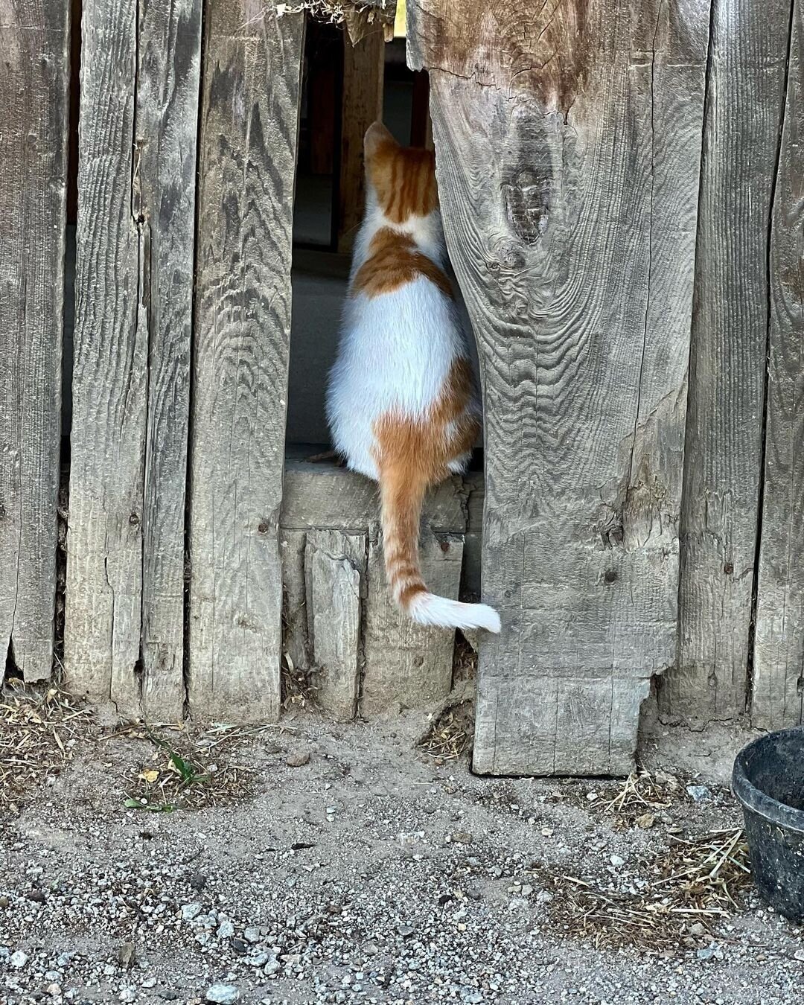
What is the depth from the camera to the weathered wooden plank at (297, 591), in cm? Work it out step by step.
Opposite edges: (291, 530), (297, 669)
Physical span parallel to the image plane ~ 37.7 cm
Apparent span = sqrt((297 - 291)**2 + (669 - 530)**2) = 139 px
Focal length ~ 1270 px
Depth = focal length * physical span / apparent span = 1270 * 37.7 / 139 = 344.5 cm
